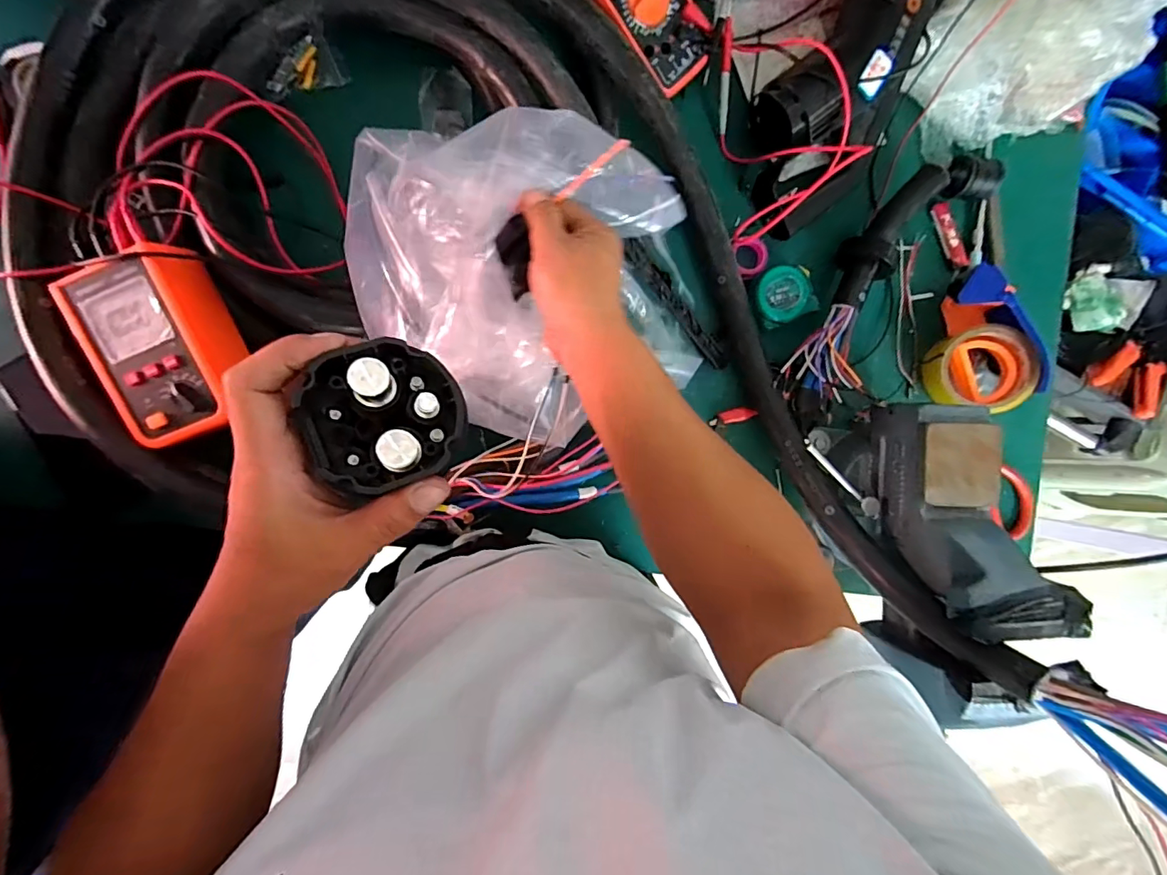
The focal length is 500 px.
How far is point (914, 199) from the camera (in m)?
0.530
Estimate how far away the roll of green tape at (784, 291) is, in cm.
53.8
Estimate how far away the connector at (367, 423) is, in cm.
23.3
